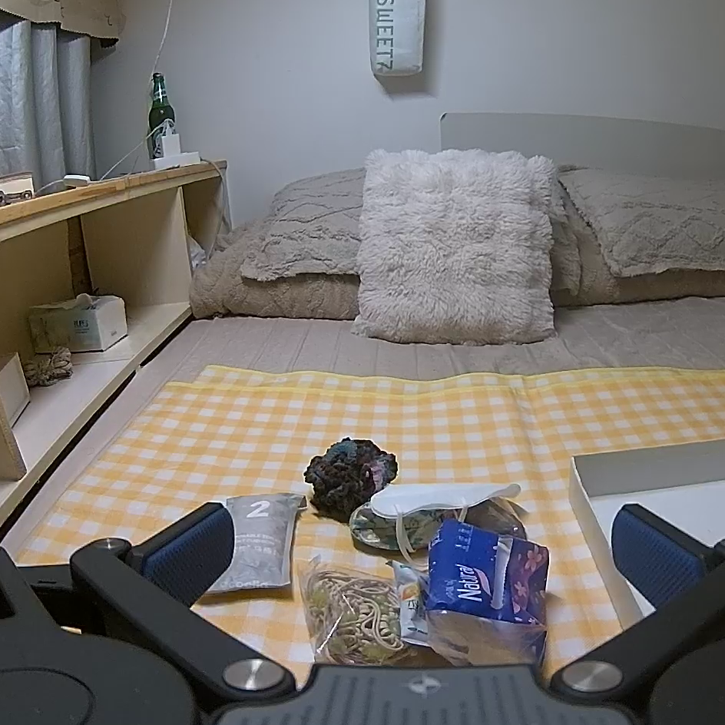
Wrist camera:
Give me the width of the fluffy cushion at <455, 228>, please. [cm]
35.0 cm

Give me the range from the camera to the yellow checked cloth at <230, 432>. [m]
0.696 m

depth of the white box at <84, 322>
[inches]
33.8 in

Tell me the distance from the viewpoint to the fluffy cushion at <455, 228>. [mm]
994 mm

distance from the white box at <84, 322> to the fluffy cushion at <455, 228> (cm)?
67.2 cm

